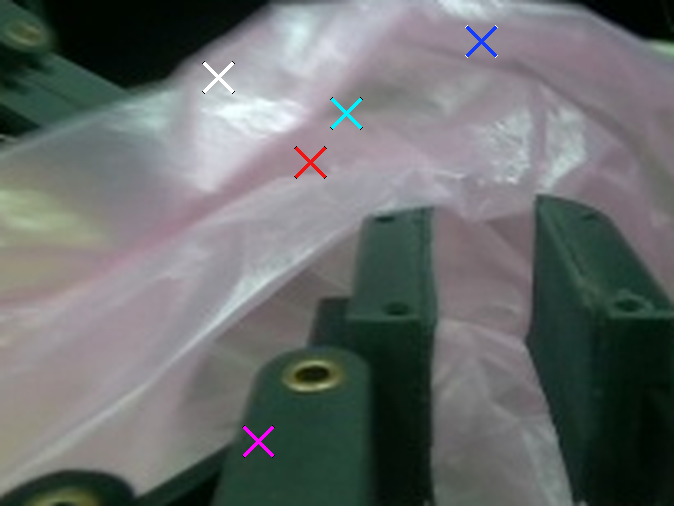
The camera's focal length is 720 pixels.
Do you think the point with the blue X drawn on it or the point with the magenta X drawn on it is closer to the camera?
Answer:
point with the magenta X drawn on it
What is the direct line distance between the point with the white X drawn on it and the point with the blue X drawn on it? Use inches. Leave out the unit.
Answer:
2.0
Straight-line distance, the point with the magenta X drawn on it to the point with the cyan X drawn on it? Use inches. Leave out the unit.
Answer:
3.3
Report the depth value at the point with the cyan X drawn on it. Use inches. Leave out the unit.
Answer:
5.3
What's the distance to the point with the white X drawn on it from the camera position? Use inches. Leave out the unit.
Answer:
5.6
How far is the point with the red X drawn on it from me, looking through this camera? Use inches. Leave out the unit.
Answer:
5.2
